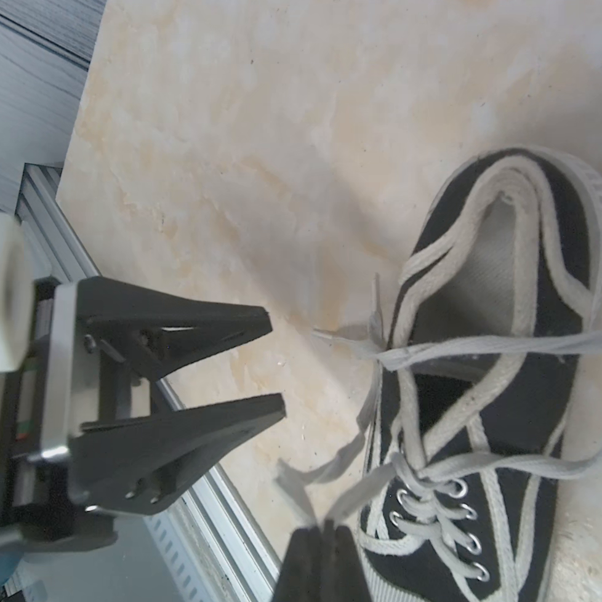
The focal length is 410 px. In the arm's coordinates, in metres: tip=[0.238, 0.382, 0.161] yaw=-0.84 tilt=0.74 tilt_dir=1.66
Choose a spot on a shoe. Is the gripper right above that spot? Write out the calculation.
Shoe: at (508, 269)
Spot straight below the gripper: (431, 443)
Offset right in the picture ≈ 0.022 m
Offset up in the picture ≈ 0.058 m
Picture right, in the arm's axes = (cos(yaw), sin(yaw)) = (cos(-0.84), sin(-0.84)) = (0.667, -0.745)
Picture up, in the arm's axes = (-sin(yaw), cos(yaw)) = (0.745, 0.667)
Move = offset right × picture right + offset up × picture up = 0.022 × (0.667, -0.745) + 0.058 × (0.745, 0.667) = (0.058, 0.022) m
Target = tip + move = (0.238, 0.382) + (0.058, 0.022) = (0.296, 0.404) m
Distance to move = √(0.058² + 0.022²) = 0.062 m
Lined up (within 0.02 m)? 0.062 ≥ 0.02, so no
